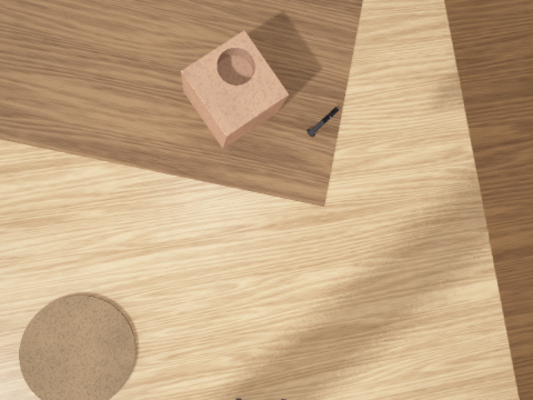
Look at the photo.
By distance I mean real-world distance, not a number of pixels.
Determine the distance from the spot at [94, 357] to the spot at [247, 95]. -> 0.256m.
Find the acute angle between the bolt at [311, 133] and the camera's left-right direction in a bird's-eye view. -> 43 deg.
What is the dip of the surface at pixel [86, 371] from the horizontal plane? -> 0 deg.
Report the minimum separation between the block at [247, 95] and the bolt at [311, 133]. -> 0.031m.
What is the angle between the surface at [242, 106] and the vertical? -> 90 deg.
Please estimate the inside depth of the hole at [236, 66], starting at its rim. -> 0.018m.
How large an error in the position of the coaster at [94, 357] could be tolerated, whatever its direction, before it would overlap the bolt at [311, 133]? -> 0.231m.
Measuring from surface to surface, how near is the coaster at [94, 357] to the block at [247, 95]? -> 0.168m.
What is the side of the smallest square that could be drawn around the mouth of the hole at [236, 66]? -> 0.031m.
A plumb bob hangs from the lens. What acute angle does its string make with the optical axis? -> 8 deg.
